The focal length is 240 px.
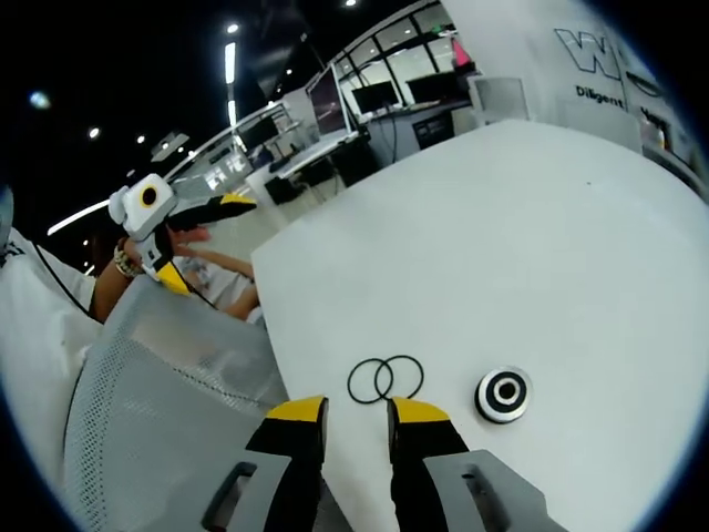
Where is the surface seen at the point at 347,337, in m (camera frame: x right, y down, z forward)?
(-0.010, 0.057, 0.240)

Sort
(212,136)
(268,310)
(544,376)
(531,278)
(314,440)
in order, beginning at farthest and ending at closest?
(212,136)
(268,310)
(531,278)
(544,376)
(314,440)

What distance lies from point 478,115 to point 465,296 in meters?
1.78

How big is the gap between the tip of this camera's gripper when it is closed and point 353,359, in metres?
0.09

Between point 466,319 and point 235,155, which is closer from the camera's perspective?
point 466,319

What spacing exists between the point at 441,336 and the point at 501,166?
0.42 m

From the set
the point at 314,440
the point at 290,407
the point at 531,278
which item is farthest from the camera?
the point at 531,278

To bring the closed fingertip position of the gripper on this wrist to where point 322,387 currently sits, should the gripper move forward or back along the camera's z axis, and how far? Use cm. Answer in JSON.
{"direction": "forward", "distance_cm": 8.2}

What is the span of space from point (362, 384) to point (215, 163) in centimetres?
551.1

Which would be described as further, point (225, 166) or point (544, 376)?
point (225, 166)

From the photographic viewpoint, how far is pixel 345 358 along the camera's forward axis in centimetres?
22.3

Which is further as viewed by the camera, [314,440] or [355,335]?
[355,335]

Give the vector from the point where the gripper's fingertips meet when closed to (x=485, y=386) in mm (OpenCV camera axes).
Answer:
(86, 11, 9)

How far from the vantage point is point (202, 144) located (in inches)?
137.61

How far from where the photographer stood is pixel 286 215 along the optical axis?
3363mm

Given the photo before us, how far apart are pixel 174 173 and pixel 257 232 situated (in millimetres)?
2904

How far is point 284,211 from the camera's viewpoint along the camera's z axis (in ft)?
11.42

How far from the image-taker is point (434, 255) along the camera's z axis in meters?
0.28

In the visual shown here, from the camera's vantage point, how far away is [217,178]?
4079 mm

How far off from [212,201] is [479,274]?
328mm

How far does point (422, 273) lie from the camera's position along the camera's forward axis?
0.26m

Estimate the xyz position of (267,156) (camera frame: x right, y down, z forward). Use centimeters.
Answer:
(-146.8, -206.2, 323.1)

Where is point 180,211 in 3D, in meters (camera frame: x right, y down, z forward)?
(-0.224, -0.091, 0.223)

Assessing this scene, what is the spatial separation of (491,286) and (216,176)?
216.81 inches

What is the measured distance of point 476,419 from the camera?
135mm

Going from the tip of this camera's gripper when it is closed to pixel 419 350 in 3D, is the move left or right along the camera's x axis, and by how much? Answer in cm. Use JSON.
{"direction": "right", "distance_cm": 5.1}

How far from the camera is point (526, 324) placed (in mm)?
167
